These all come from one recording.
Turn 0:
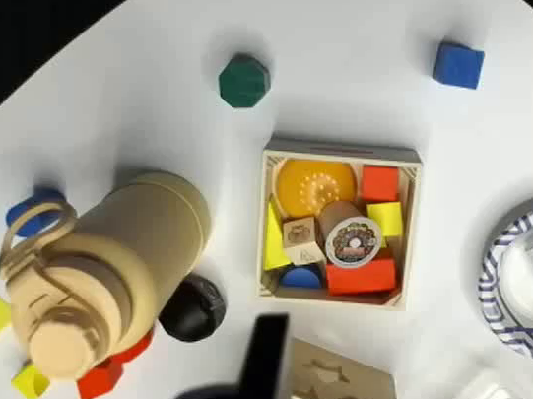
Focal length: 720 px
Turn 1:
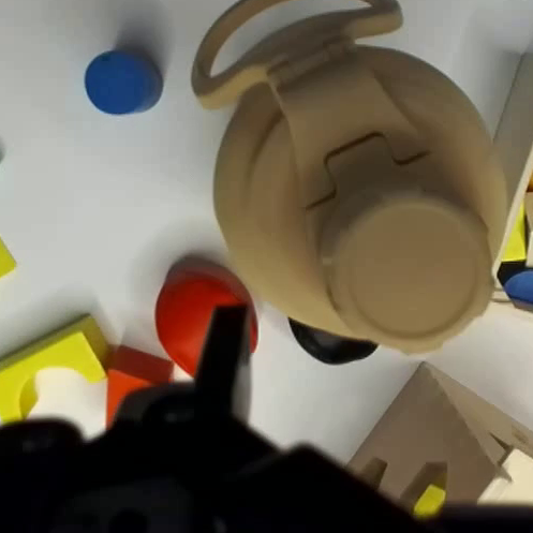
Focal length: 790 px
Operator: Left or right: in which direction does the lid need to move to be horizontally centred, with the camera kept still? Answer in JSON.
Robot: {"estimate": "left"}
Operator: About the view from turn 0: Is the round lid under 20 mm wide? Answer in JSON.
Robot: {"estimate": false}
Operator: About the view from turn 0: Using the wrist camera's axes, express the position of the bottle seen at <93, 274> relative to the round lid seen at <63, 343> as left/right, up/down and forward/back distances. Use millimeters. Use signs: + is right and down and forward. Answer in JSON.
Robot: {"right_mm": 12, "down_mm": -40, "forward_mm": 18}
